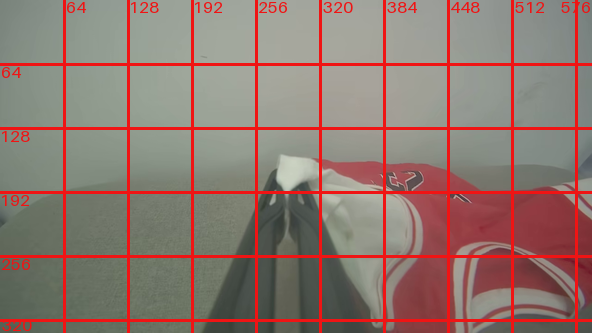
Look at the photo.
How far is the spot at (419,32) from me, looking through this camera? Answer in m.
Depth: 0.444m.
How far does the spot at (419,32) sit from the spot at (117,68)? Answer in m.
About 0.606m apart.
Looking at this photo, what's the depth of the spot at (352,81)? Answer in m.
0.487m or so.
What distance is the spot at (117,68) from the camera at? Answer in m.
That's 0.433m.
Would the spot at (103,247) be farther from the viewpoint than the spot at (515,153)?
no
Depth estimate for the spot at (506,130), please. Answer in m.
0.594m, roughly.
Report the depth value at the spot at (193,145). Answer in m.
Roughly 0.541m.
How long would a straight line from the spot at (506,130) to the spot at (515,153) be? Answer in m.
approx 0.113m
